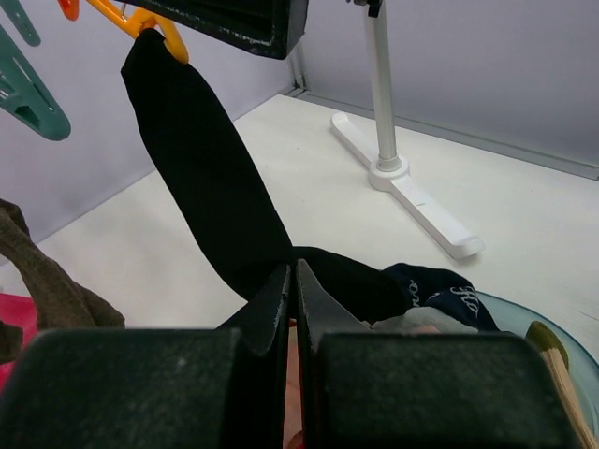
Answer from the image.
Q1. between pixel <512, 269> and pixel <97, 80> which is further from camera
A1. Pixel <97, 80>.

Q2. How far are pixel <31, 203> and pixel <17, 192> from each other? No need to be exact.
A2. About 1 inch.

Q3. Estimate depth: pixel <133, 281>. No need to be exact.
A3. About 19 inches.

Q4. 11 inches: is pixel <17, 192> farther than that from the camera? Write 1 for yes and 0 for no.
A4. 1

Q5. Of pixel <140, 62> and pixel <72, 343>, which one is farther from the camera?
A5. Pixel <140, 62>.

